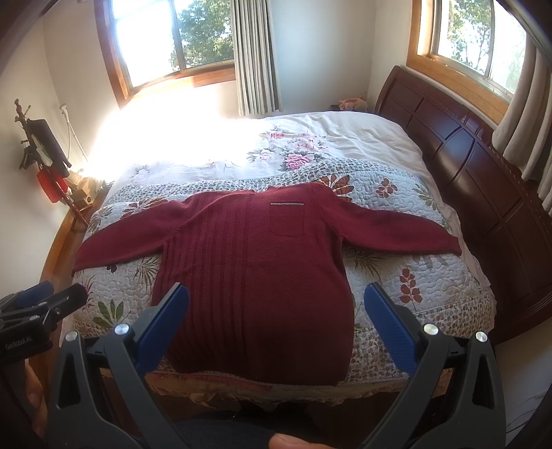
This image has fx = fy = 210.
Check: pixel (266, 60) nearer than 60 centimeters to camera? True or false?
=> false
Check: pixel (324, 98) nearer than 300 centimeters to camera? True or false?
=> true
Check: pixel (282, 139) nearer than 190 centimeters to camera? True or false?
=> true
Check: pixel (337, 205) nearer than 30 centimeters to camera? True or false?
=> false
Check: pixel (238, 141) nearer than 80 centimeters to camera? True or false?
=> false
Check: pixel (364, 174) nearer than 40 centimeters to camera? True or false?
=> false
